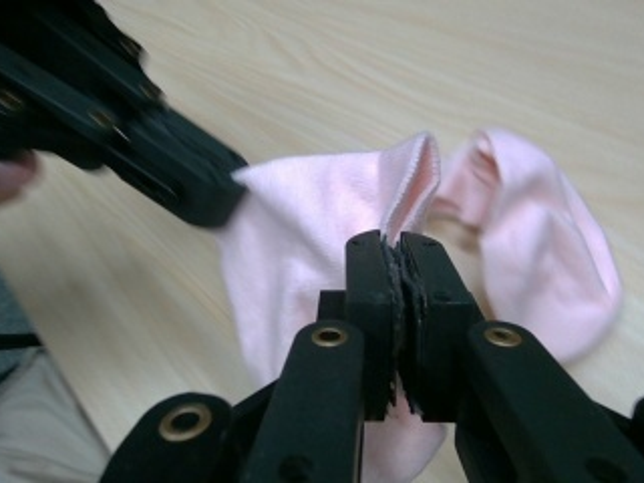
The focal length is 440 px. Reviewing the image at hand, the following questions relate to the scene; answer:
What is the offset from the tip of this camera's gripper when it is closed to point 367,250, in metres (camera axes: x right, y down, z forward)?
(-0.007, -0.004, -0.017)

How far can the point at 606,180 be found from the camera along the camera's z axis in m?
0.220

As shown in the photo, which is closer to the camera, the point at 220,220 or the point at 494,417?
the point at 494,417

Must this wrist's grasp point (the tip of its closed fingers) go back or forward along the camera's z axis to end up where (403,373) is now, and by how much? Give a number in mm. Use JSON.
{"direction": "back", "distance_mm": 30}

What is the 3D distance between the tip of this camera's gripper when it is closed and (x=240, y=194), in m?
0.052

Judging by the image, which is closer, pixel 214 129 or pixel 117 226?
pixel 117 226

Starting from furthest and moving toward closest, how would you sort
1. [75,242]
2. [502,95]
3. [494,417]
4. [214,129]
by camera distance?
[214,129] → [75,242] → [502,95] → [494,417]

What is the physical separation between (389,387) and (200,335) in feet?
0.564

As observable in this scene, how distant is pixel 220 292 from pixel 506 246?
148 millimetres

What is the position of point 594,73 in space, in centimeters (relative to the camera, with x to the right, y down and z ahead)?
(17.0, -10.5, 25.9)

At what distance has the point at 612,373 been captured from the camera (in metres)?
0.173

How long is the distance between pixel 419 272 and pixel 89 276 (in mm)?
244

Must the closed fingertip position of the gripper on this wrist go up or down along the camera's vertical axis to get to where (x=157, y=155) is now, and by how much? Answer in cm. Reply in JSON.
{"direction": "up", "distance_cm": 3.3}

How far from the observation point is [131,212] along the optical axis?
29.0cm

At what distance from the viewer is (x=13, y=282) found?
283 mm

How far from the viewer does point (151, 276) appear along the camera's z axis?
10.18 inches

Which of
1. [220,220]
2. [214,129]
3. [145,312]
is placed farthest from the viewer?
[214,129]

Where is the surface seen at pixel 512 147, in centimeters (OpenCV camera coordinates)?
(8.5, -4.2, 19.0)

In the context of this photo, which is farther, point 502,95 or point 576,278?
point 502,95

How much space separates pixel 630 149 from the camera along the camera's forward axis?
225 millimetres

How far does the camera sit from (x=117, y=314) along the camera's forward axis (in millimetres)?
250

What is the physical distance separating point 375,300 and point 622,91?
261 millimetres

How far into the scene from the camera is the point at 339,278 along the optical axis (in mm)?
108

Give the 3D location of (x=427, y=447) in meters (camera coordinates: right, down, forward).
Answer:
(0.021, 0.042, 0.087)

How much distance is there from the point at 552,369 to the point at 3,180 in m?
0.163

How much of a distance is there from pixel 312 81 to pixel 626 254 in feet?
0.748

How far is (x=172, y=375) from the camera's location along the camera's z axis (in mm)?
223
